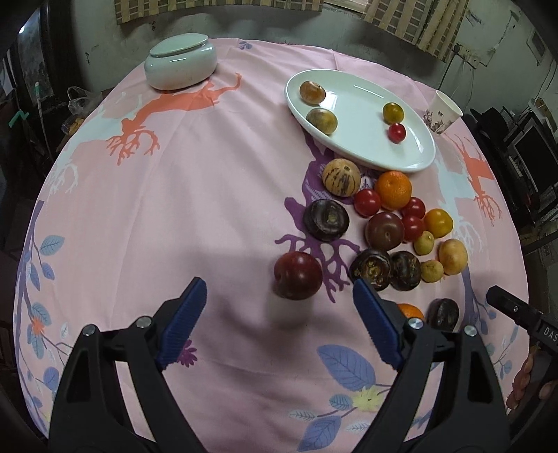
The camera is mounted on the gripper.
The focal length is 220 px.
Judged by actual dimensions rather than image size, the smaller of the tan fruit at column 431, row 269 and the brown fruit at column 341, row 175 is the tan fruit.
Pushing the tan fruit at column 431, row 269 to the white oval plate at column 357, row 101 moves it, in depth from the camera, farther
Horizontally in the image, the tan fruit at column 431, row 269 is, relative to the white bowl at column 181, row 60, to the right.
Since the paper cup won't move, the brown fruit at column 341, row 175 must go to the right in the image to meet it.
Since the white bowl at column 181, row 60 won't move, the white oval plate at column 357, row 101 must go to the left in the image to meet it.
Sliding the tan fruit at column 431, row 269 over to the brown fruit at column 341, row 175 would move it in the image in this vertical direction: up.
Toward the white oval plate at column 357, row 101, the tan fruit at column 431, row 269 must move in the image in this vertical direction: up.
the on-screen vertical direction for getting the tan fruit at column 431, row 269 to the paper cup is up
